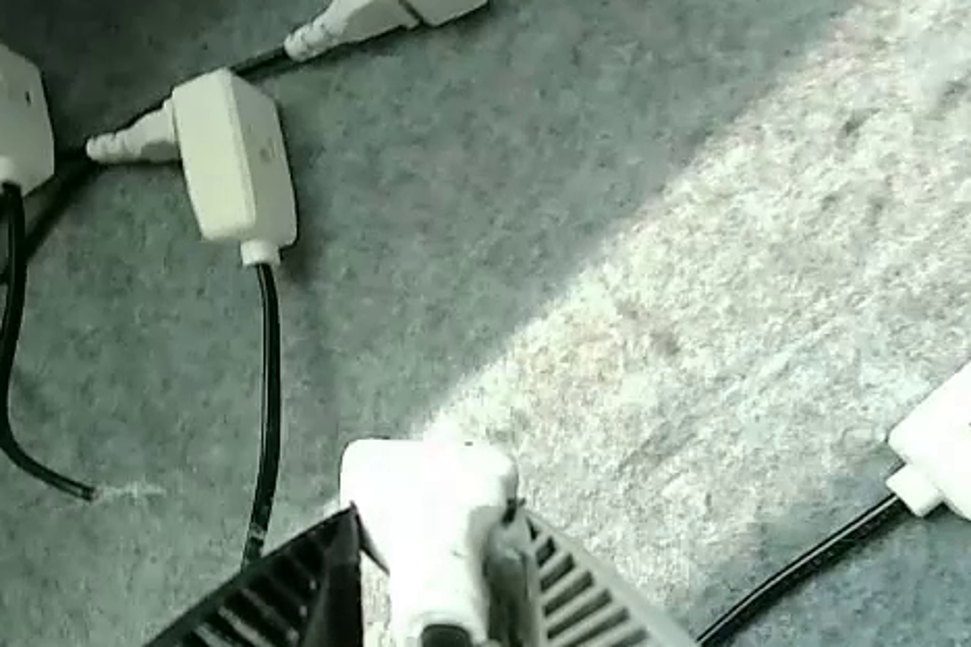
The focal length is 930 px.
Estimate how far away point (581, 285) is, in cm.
26.0
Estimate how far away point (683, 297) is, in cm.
25.3
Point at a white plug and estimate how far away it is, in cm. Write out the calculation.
Pixel: (227, 125)
Endpoints: (216, 73), (255, 262)
Size in pixels = sqrt((255 - 216)^2 + (262 - 73)^2) = 193 px
True size ≈ 5.3 cm
Depth = focal length * true size / size in pixels = 930 * 5.3 / 193 = 25.5 cm
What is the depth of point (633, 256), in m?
0.257
